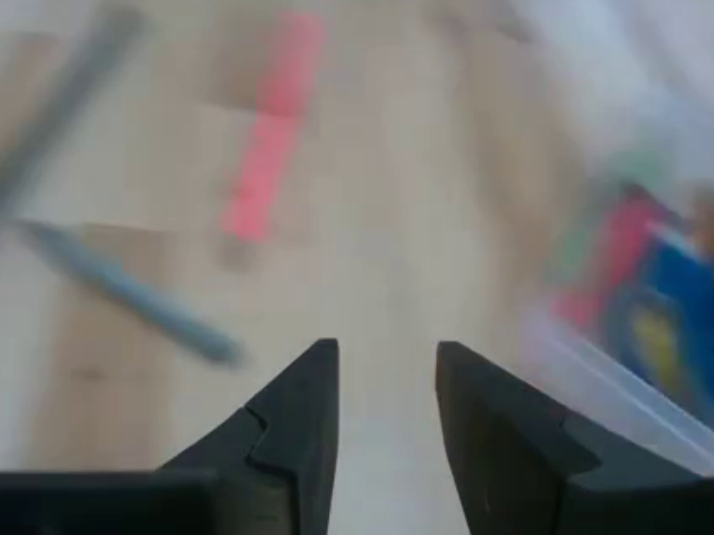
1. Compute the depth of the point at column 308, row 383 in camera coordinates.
8 centimetres
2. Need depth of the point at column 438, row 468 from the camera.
19 centimetres
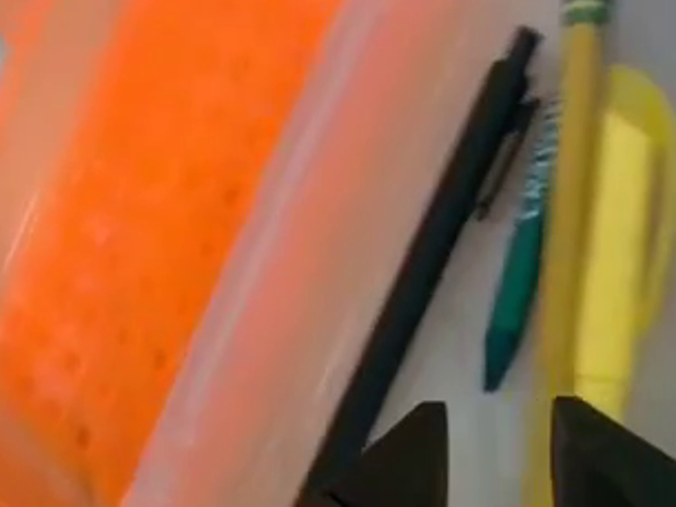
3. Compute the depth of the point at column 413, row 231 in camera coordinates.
17 centimetres
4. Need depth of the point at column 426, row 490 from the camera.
7 centimetres
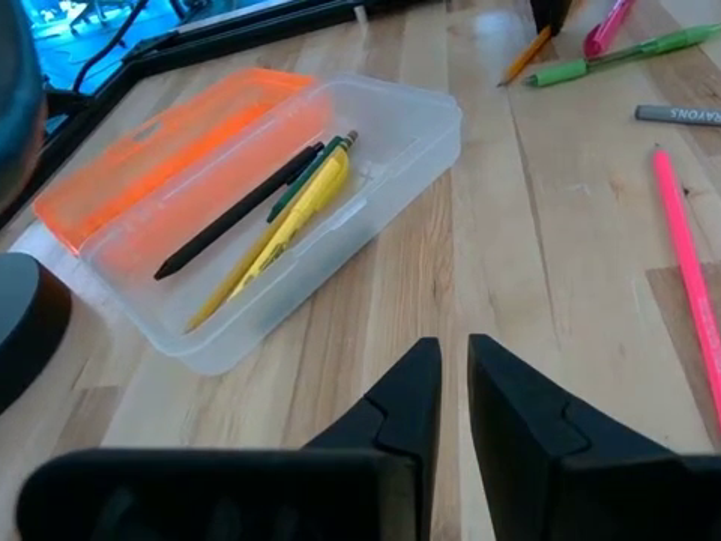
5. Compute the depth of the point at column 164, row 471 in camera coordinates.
4 centimetres
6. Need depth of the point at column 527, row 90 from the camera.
35 centimetres
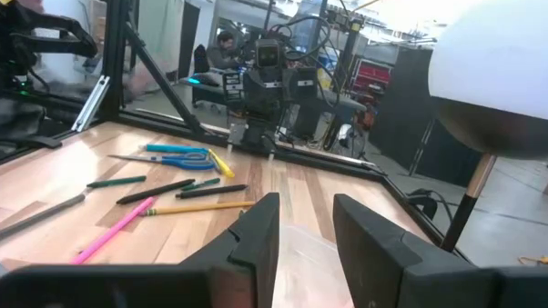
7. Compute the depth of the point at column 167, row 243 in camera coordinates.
37 centimetres
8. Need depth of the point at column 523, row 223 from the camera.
327 centimetres
